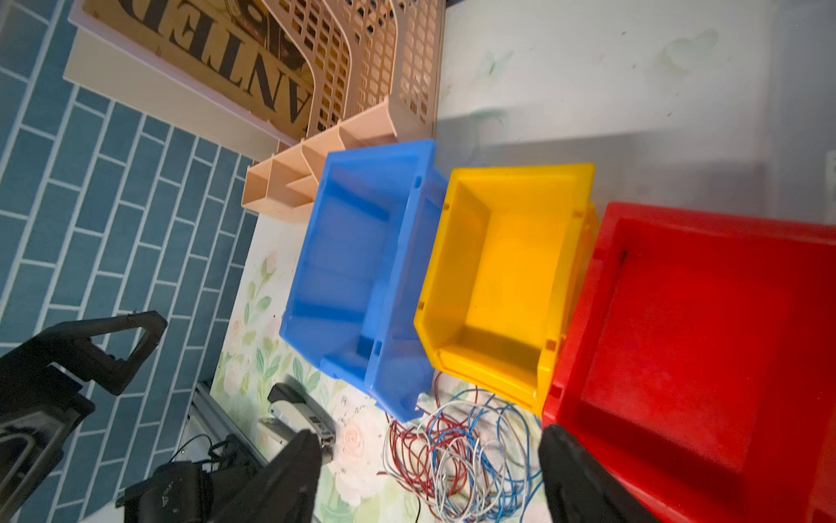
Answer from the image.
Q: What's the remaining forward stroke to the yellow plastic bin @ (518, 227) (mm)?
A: 234 millimeters
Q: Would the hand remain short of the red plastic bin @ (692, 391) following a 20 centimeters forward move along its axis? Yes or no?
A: No
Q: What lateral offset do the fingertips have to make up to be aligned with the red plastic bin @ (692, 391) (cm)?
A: 19.5 centimeters to the right
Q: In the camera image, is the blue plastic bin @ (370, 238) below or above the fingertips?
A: Above
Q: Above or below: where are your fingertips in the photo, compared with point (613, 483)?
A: Above
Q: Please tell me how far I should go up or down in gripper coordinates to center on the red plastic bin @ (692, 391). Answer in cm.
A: 8.0 centimeters down
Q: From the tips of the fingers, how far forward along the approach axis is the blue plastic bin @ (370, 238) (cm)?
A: 31.1 centimeters
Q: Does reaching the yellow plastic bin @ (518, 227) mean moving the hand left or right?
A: Right
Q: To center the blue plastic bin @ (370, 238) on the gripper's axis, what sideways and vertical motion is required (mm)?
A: 73 millimeters to the left, 53 millimeters down
